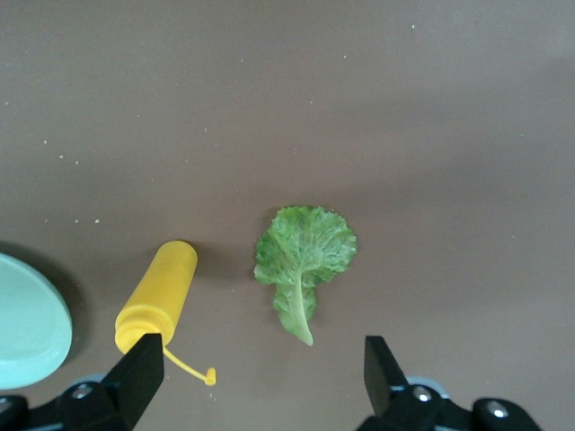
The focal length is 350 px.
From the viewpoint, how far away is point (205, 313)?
448 millimetres

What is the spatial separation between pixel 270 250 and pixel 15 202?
285 millimetres

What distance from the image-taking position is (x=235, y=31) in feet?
1.09

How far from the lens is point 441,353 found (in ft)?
1.64

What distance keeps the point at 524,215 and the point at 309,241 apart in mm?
270

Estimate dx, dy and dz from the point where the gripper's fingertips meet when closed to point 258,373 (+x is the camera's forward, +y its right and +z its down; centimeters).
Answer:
(32.7, -3.4, 16.3)

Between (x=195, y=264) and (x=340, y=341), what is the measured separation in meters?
0.23

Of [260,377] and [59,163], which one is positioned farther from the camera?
[260,377]

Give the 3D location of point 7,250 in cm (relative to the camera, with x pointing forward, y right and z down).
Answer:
(39.7, -32.5, 3.9)

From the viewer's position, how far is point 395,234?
0.42m

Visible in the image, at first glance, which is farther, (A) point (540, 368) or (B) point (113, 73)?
(A) point (540, 368)

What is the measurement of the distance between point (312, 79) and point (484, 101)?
18.9cm

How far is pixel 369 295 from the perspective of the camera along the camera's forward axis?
0.45 metres

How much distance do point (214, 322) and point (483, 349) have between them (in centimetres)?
38.9

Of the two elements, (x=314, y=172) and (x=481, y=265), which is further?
(x=481, y=265)

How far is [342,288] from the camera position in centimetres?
44.7

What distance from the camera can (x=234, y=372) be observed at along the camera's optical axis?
487 millimetres

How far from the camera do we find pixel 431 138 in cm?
38.2

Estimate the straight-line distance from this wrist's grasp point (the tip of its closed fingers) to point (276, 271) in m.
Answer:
0.25

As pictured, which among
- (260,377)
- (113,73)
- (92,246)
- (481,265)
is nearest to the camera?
(113,73)

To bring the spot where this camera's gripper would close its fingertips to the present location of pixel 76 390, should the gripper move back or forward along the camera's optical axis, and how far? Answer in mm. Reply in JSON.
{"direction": "back", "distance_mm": 59}

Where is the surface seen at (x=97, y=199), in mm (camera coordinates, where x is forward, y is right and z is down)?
(382, -213, -19)

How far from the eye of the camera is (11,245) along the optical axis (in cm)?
39.5

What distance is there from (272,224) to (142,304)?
159 mm

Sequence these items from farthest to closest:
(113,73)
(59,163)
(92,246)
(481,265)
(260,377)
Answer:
(260,377) > (481,265) > (92,246) > (59,163) > (113,73)

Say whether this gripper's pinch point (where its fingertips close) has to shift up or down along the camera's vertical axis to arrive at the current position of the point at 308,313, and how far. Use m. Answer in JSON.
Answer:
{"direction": "down", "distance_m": 0.062}

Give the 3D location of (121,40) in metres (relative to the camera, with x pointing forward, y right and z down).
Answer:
(0.327, -0.159, -0.167)
